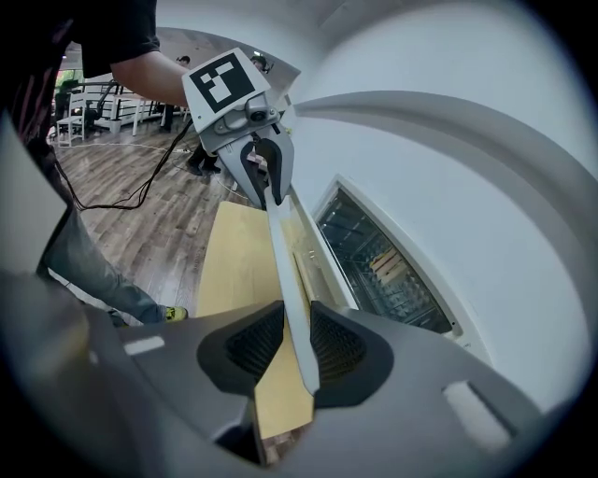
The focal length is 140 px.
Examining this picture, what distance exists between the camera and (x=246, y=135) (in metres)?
0.153

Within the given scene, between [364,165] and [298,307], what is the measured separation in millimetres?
858

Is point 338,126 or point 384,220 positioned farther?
point 338,126

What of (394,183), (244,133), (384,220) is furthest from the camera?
(394,183)

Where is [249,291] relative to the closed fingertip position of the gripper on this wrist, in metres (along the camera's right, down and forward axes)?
(-0.100, 0.070, 0.179)

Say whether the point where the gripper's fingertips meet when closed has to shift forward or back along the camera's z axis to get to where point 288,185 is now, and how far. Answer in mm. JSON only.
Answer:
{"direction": "forward", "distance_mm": 91}

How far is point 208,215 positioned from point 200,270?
0.657 metres

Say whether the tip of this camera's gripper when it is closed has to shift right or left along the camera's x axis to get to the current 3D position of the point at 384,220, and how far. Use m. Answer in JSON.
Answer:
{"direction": "right", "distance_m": 0.135}

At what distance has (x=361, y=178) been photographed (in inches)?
29.04

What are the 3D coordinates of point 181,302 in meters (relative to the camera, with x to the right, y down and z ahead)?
(-0.734, 0.424, 0.679)

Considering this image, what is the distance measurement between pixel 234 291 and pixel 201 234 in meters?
1.132

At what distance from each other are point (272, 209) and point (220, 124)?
125 mm

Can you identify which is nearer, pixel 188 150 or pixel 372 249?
pixel 372 249

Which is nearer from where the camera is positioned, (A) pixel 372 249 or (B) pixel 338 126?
(A) pixel 372 249

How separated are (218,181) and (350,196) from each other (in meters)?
2.147

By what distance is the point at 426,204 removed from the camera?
42.3cm

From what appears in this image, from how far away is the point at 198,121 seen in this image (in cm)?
10.8

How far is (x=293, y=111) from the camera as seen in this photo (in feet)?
7.172

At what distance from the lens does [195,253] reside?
969 mm

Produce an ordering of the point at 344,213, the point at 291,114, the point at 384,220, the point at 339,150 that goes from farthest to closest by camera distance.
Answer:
the point at 291,114, the point at 339,150, the point at 344,213, the point at 384,220

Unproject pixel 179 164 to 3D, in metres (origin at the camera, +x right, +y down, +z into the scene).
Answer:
(-1.798, -1.059, 1.616)

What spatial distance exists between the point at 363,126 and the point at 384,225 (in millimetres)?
983

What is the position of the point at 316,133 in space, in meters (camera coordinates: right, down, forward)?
(0.184, -1.112, 1.353)

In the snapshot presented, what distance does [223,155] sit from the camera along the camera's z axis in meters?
0.151

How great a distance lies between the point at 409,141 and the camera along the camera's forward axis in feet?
1.636

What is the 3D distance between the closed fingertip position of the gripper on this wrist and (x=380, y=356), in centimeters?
7.7

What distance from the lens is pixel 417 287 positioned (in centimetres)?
31.1
